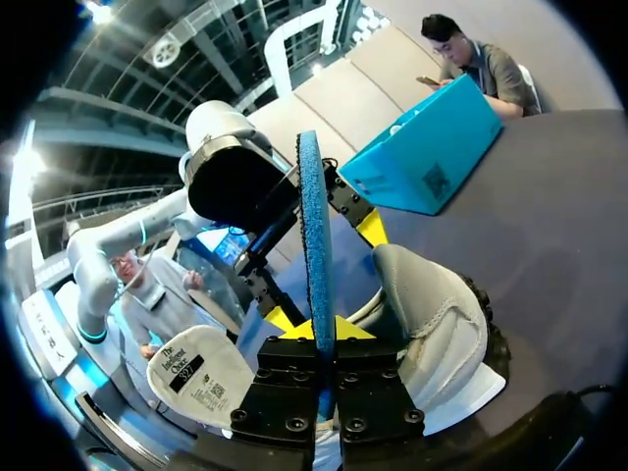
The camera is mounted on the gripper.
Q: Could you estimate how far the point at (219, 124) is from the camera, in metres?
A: It's 0.203 m away.
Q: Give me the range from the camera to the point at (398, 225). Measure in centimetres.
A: About 37.5 cm from the camera.
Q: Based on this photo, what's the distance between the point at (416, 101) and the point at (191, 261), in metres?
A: Just about 3.265 m.
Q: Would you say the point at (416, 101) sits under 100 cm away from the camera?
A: no
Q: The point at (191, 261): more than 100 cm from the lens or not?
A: yes
